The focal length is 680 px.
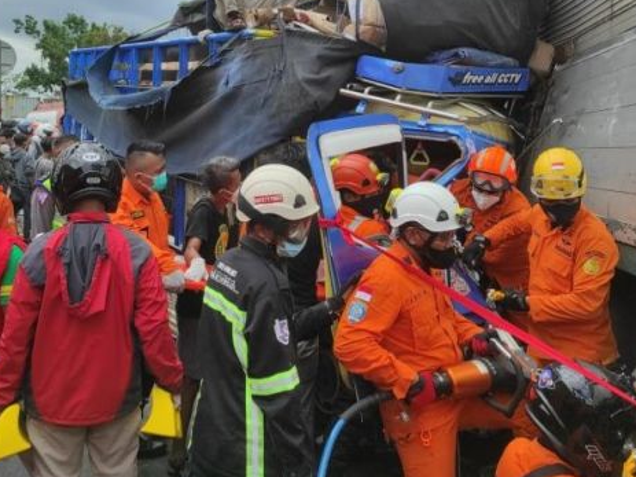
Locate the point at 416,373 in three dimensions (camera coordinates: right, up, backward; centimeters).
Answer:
(44, -59, -303)

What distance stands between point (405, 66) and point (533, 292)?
1993mm

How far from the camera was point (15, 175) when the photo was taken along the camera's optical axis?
380 inches

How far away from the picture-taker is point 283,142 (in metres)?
5.35

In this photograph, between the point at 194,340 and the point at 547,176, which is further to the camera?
the point at 194,340

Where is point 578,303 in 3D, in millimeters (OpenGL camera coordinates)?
(1299, -322, -3440)

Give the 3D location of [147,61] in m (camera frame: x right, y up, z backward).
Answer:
(-1.89, 1.96, -7.48)

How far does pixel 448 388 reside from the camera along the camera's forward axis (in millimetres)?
3010

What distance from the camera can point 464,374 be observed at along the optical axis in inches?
120

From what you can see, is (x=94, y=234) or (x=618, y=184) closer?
(x=94, y=234)

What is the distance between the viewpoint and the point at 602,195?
3.82 meters

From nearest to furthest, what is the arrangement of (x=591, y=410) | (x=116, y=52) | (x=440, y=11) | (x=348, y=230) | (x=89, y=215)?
(x=591, y=410) < (x=89, y=215) < (x=348, y=230) < (x=440, y=11) < (x=116, y=52)

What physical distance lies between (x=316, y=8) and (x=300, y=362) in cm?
425

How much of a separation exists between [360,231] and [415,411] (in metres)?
1.09

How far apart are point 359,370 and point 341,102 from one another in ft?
9.34

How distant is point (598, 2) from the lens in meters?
4.67

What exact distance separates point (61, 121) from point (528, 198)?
7.77 metres

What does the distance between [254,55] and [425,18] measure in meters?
1.43

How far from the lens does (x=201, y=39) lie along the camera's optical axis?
6.51 meters

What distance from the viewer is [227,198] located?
4276 millimetres

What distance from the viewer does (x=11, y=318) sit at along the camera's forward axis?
252 cm

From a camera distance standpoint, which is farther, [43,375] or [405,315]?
[405,315]

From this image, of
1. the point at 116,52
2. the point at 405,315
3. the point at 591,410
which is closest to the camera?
the point at 591,410
